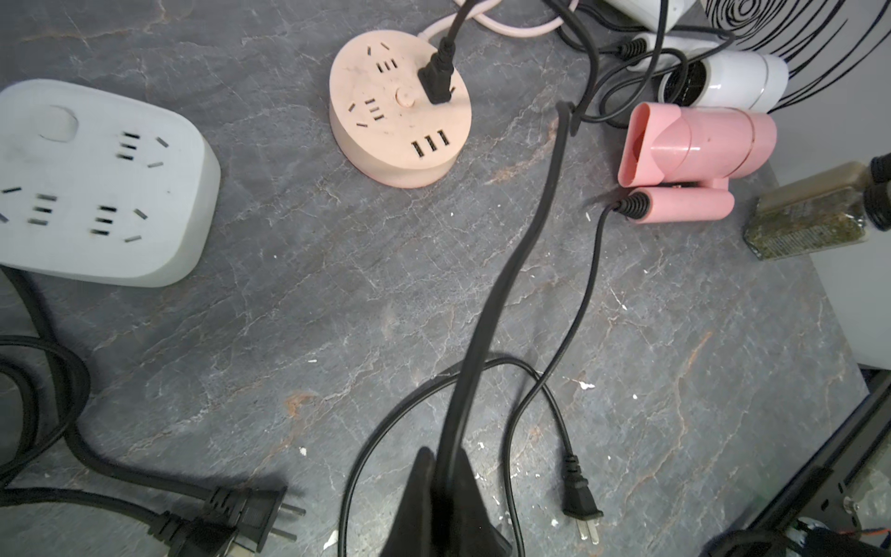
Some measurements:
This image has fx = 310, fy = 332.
<question>Tell me if the hub would slide into a 20 cm opening without touching the sides.
[A] No
[B] Yes</question>
<answer>[B]</answer>
<question>The pink dryer — depth?
[A] 6.8 cm
[B] 14.0 cm
[C] 59.5 cm
[D] 28.9 cm</question>
<answer>[D]</answer>
